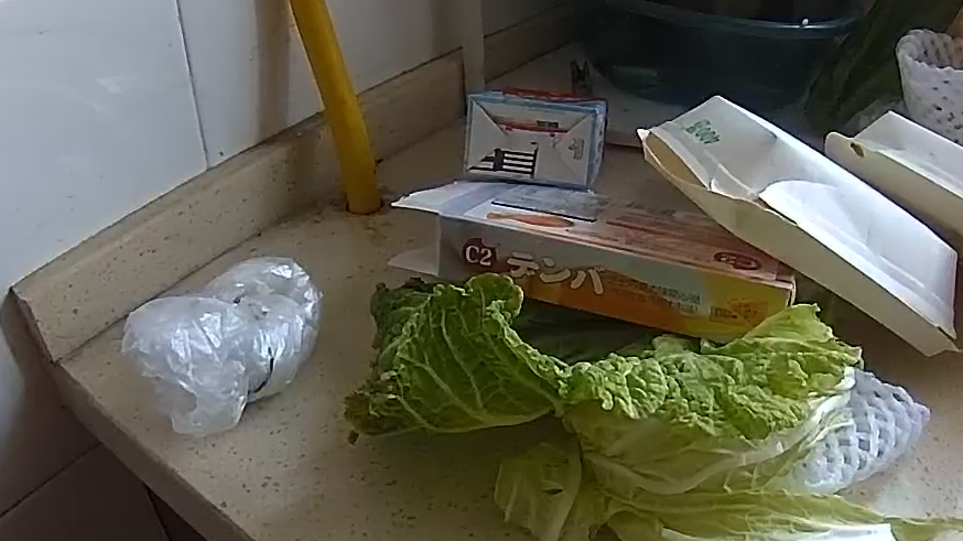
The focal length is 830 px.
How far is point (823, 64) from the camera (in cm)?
46.9
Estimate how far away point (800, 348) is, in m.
0.266
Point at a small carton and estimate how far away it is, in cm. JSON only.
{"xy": [574, 247], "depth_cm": 31.3}
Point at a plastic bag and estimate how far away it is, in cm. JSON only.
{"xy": [219, 347], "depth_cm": 30.3}
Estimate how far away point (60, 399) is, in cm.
40.1
